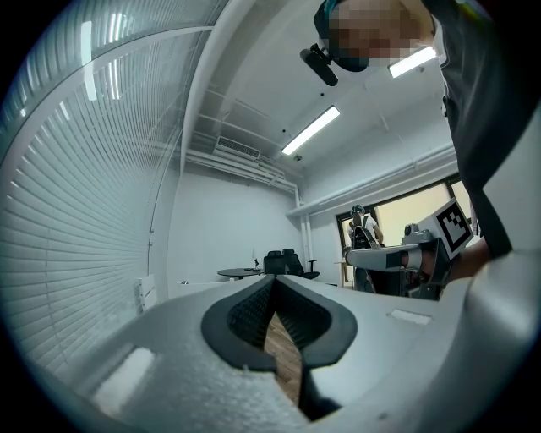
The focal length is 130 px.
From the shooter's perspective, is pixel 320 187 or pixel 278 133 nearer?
pixel 278 133

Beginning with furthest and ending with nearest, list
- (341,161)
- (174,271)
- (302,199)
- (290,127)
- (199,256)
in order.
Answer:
1. (302,199)
2. (341,161)
3. (290,127)
4. (199,256)
5. (174,271)

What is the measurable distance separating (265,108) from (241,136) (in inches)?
32.85

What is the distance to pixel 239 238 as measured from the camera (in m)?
2.655

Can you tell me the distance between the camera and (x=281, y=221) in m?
3.521

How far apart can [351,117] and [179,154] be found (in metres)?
3.270

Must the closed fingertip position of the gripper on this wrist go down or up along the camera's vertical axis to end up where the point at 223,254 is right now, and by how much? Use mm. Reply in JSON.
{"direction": "down", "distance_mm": 776}

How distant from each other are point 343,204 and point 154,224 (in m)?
3.443

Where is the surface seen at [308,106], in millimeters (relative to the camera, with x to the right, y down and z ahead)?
(703, -2028, 1970)

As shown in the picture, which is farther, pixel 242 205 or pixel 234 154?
pixel 242 205

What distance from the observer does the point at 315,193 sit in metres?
3.400

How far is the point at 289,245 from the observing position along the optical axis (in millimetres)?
3427

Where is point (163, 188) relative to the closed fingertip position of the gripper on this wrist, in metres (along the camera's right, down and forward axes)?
(-1.142, -0.302, 0.971)

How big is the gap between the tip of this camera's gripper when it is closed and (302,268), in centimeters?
337.1

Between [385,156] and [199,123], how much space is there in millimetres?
3996

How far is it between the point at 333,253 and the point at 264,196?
236.8cm

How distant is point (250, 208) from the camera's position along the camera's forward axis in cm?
305.3

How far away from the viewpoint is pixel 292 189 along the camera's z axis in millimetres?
3667

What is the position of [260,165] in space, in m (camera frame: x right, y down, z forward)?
(-0.278, -1.141, 2.991)

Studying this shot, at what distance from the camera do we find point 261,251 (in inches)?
112.60

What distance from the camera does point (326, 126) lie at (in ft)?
7.691

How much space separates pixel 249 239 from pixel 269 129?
97.06 inches

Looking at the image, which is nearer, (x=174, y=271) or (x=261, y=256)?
(x=174, y=271)

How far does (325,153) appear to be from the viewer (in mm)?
3097

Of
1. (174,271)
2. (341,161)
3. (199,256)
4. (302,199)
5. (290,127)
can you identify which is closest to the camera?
(174,271)

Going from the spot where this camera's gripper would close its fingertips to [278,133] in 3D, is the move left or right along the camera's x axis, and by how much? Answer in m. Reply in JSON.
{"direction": "right", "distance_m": 0.134}

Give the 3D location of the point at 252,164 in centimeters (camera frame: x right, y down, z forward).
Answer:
(-44.3, -106.4, 272.7)
